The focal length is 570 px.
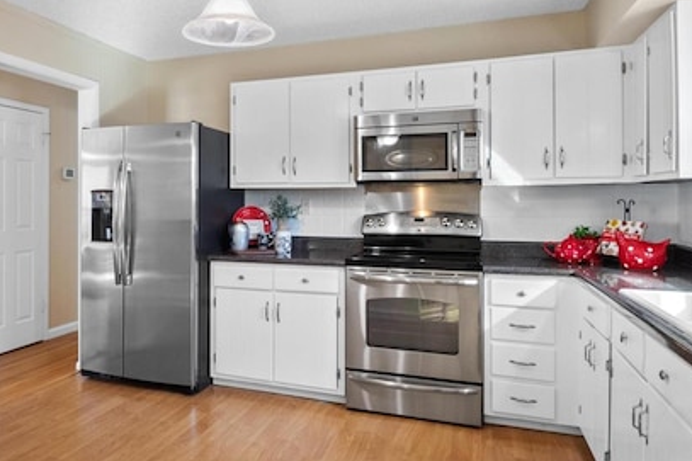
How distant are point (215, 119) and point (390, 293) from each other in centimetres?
203

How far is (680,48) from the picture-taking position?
2.43m

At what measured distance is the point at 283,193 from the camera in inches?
161

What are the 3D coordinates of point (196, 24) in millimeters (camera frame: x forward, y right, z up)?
(2336, -640, 881)

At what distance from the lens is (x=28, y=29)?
319cm

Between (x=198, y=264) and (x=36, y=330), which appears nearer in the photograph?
(x=198, y=264)

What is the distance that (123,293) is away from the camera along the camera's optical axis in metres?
3.61

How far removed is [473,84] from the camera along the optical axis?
347 centimetres

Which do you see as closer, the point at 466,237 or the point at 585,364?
the point at 585,364

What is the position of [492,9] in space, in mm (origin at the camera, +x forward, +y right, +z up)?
(3529, 869, 1340)

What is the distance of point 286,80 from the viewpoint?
3731 mm

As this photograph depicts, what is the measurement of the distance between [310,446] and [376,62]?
2515 millimetres

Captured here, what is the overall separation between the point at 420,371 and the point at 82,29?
305 centimetres

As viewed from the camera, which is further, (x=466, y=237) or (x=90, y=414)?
(x=466, y=237)

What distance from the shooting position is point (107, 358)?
3677 millimetres

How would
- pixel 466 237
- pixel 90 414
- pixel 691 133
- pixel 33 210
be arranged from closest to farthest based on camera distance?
pixel 691 133 < pixel 90 414 < pixel 466 237 < pixel 33 210

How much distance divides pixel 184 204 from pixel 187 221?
0.36 feet

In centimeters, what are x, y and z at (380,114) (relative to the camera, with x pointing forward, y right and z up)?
(352, 20, 71)

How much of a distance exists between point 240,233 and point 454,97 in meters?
1.62

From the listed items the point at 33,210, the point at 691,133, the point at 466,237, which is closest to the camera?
the point at 691,133

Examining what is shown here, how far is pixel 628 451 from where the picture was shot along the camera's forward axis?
2.09 metres

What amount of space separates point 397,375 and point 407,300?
427 mm

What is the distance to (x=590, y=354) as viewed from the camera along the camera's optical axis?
2.62 meters
